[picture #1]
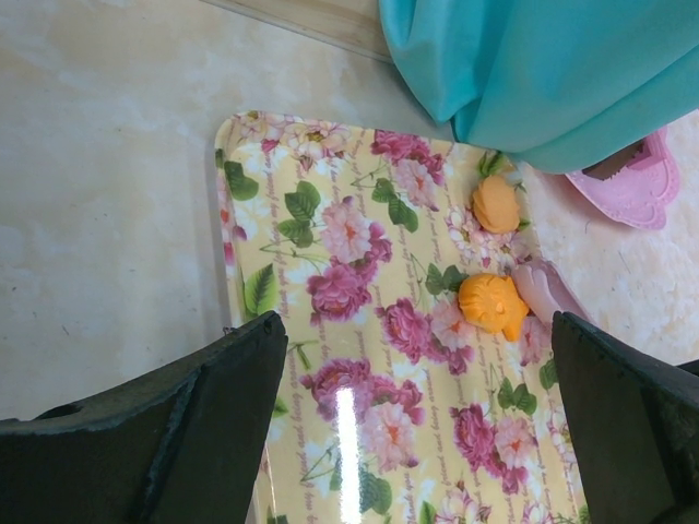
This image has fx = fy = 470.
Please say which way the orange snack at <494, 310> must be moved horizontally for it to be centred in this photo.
Left
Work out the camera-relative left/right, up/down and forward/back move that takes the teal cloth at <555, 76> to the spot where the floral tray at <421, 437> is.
Left: 63 millimeters, then down: 179 millimeters, then forward: 23 millimeters
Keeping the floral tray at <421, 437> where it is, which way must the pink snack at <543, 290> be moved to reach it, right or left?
Left
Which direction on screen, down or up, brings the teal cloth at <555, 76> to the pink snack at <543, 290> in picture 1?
Down
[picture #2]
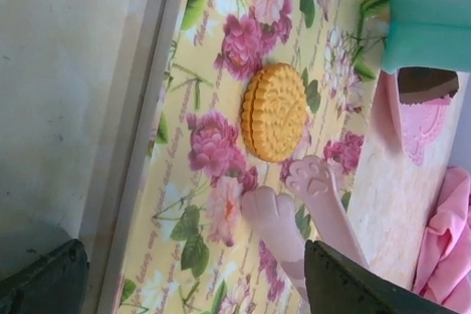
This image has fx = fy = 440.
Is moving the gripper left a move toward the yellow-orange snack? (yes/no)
No
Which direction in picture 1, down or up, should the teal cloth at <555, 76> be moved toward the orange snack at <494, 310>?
Down
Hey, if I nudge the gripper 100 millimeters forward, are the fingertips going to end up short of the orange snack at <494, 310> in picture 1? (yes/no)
No
